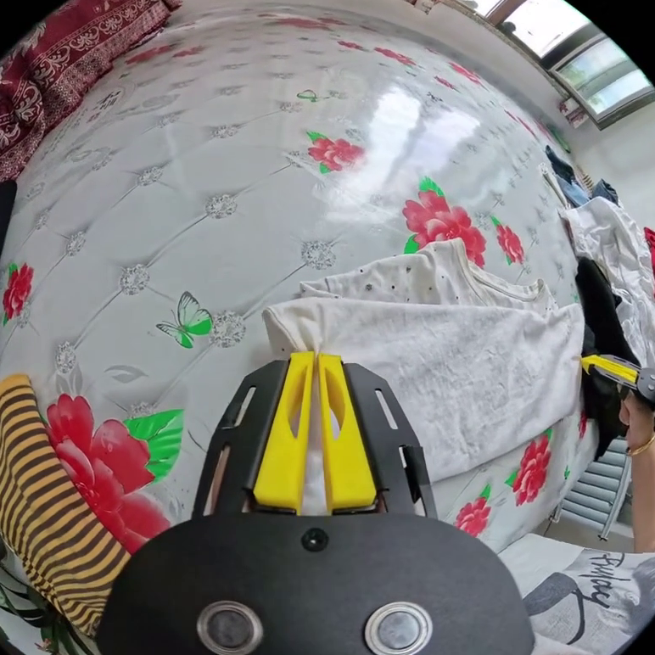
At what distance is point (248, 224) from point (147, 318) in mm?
126

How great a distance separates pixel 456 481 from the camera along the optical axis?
8.35 inches

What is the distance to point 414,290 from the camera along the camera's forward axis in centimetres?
23.0

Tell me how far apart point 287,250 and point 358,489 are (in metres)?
0.202

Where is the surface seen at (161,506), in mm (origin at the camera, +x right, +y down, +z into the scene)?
(-149, 155, 141)

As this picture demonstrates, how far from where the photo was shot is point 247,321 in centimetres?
19.4

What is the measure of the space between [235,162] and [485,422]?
1.353ft

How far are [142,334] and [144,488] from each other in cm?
13.9

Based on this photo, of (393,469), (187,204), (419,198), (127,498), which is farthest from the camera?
(419,198)

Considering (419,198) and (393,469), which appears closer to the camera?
(393,469)

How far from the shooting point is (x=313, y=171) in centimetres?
24.2

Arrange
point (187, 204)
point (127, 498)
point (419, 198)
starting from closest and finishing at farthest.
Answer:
point (127, 498)
point (187, 204)
point (419, 198)

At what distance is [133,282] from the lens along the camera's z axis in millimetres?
174

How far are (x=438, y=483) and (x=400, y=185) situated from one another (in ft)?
1.162

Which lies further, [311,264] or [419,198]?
[419,198]

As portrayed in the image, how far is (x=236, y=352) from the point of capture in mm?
187

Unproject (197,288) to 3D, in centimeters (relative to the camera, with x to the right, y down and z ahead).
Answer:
(-11.2, -3.6, 18.8)

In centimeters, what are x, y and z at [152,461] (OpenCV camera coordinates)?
(-15.1, 11.1, 14.9)

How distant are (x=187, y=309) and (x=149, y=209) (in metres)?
0.125

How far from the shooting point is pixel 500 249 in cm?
29.9

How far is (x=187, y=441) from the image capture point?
6.37 inches

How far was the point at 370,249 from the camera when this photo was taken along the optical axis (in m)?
0.237

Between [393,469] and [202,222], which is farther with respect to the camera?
[202,222]
